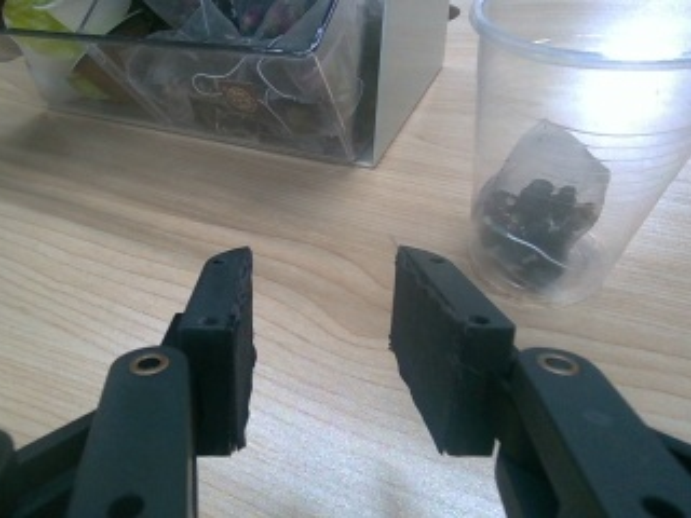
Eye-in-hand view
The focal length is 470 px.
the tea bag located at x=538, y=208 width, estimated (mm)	33
